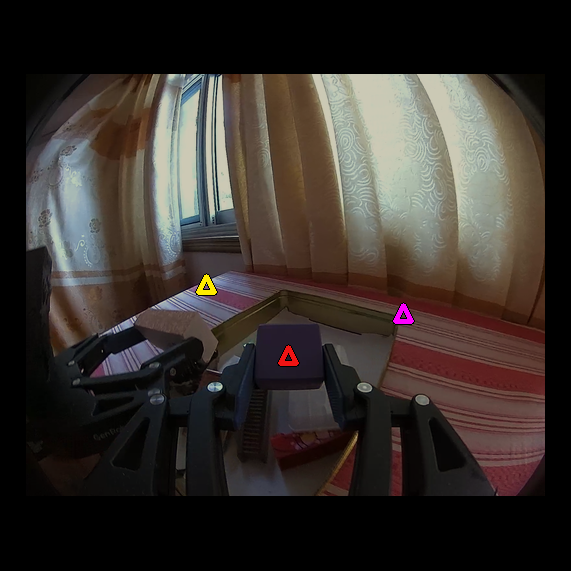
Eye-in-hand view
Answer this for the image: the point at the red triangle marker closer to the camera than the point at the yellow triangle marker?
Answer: Yes.
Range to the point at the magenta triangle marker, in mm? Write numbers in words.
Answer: Three hundred thirty-five millimetres.
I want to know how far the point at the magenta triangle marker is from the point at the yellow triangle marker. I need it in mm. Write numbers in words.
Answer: Five hundred seven millimetres.
